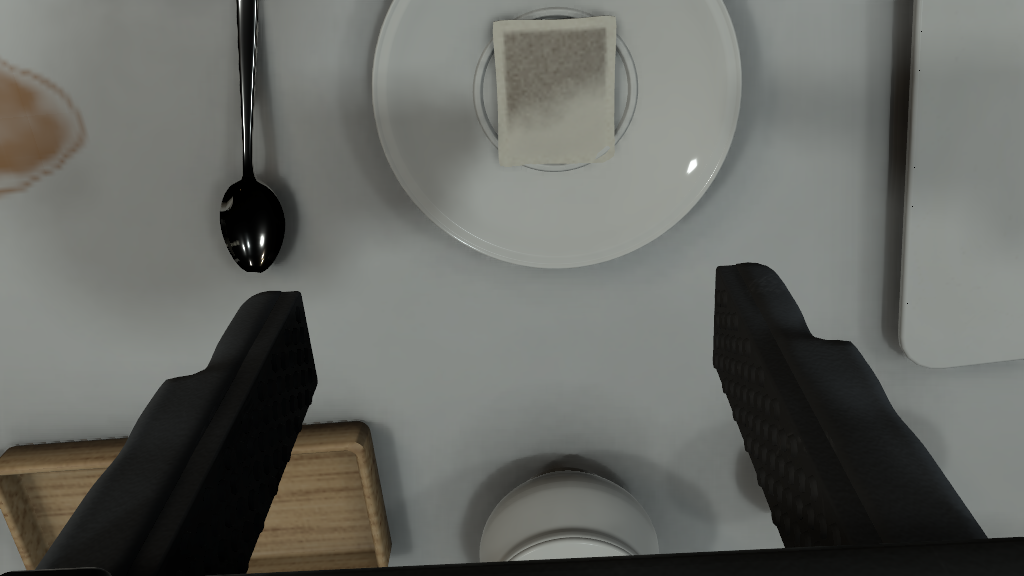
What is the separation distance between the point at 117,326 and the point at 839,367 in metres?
0.386

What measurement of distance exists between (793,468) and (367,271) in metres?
0.321

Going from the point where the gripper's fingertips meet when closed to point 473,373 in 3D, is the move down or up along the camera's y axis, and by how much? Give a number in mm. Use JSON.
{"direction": "down", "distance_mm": 35}

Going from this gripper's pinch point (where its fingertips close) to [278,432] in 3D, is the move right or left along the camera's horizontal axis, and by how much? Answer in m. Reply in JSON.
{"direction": "left", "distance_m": 0.037}

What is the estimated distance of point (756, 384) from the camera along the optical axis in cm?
12.9

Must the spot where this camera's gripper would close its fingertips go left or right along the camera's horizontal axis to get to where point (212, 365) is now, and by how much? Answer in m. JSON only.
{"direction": "left", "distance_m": 0.046}

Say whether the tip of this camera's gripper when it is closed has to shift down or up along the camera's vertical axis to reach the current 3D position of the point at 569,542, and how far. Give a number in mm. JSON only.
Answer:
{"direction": "down", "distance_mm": 107}

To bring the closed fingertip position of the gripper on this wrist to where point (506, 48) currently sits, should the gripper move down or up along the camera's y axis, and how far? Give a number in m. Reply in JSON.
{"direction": "up", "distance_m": 0.104}

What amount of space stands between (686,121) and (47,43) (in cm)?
26.8

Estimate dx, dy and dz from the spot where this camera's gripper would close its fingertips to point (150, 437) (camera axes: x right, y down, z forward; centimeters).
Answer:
(-4.8, 1.3, -4.4)

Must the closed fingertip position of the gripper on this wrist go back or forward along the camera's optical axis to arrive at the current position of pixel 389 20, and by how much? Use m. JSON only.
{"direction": "forward", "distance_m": 0.184}

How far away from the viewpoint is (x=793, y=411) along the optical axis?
116 millimetres

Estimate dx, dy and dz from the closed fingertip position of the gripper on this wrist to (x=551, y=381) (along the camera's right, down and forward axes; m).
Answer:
(0.020, 0.039, 0.277)

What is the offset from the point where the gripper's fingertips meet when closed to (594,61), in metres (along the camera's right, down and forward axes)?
(0.034, -0.099, 0.197)

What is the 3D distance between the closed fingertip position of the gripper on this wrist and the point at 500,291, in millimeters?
256

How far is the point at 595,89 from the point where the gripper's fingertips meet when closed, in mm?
224

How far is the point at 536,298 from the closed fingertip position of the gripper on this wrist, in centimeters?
25.8

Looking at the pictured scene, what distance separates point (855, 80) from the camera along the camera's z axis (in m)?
0.376

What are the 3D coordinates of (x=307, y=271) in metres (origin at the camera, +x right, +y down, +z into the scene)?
(-0.095, -0.008, 0.416)

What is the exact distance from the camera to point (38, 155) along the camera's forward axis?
0.392 metres
